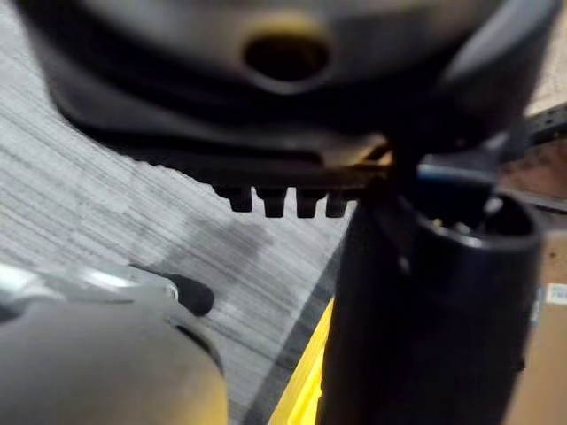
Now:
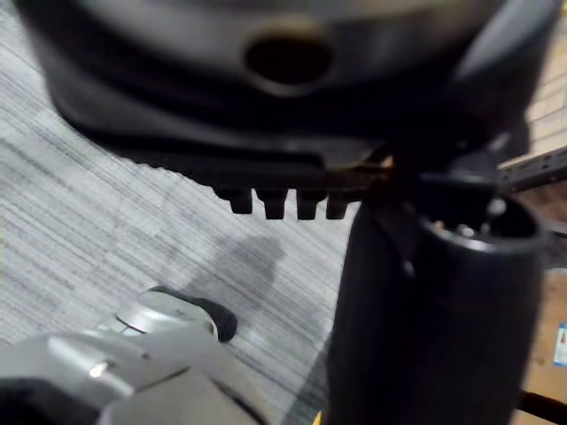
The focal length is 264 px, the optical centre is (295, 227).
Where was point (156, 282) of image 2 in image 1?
[127, 261]
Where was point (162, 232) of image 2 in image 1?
[131, 209]
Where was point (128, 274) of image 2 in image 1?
[97, 253]
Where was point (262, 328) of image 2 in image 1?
[240, 301]
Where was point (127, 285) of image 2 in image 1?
[96, 264]
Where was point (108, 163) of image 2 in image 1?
[66, 137]
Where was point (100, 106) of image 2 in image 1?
on the gripper
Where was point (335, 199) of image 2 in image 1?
on the gripper
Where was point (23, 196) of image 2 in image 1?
out of view
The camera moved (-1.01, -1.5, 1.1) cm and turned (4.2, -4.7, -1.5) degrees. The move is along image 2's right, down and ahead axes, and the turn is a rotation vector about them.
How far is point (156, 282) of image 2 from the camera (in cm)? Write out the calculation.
Match in image 1: (127, 261)
Lens distortion: small
With the camera's turn undone = (127, 261) rotated by (-4.2, 4.7, 1.5) degrees = (153, 275)
Parallax in y = 275 - 282 = -7 px, too small to triangulate
Depth ≈ 56.1 cm
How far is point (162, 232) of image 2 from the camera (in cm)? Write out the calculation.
Match in image 1: (131, 209)
Lens distortion: small
With the camera's turn undone = (131, 209) rotated by (-4.2, 4.7, 1.5) degrees = (160, 225)
Parallax in y = 225 - 232 = -7 px, too small to triangulate
Depth ≈ 57.1 cm
